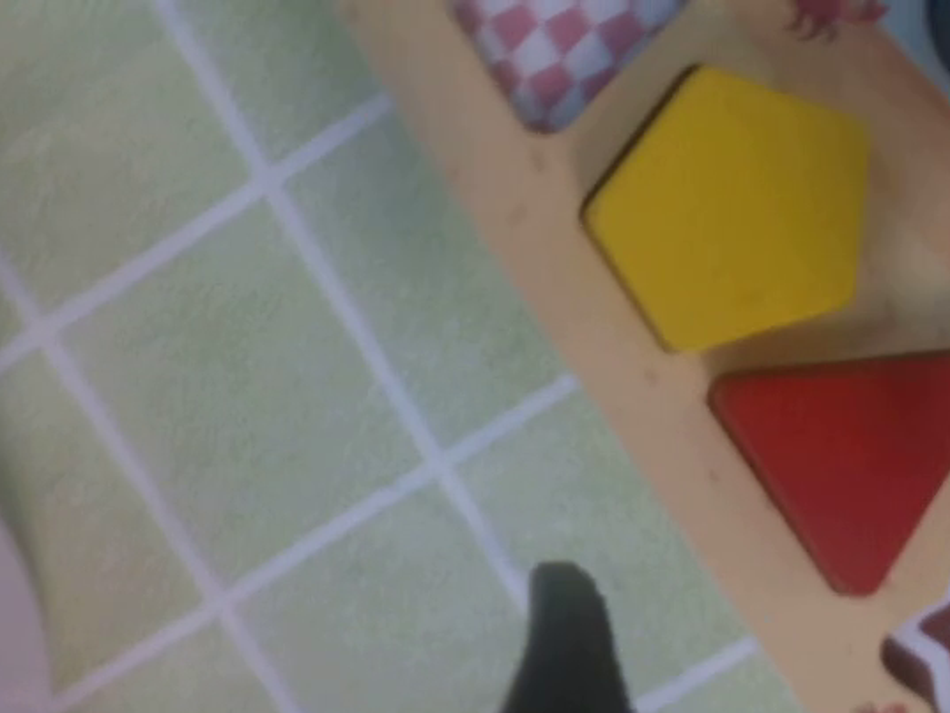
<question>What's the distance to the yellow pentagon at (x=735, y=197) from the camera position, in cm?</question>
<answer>14.3 cm</answer>
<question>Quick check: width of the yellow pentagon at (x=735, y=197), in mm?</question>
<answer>36 mm</answer>
